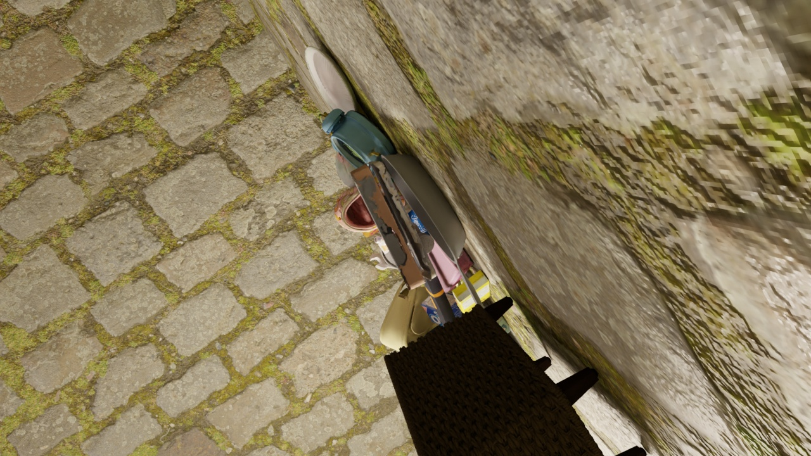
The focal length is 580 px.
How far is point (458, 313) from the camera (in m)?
1.176
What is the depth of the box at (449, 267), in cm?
111.0
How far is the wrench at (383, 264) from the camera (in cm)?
148.0
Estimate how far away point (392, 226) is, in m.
0.918
